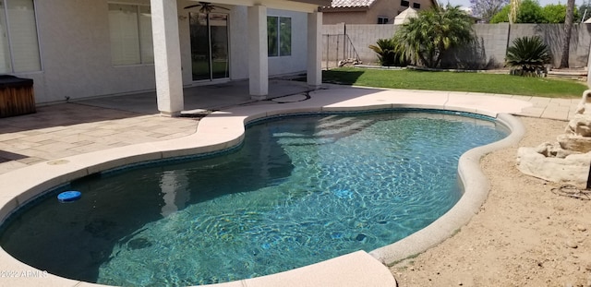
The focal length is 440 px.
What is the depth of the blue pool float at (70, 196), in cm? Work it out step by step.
Endpoints: (57, 198), (81, 193)
Physical size ≈ 33.8 cm
Apparent size = √((81 − 57)² + (198 − 193)²) = 25 px
Depth = focal length × physical size / apparent size = 440 × 33.8 / 25 = 594.9 cm
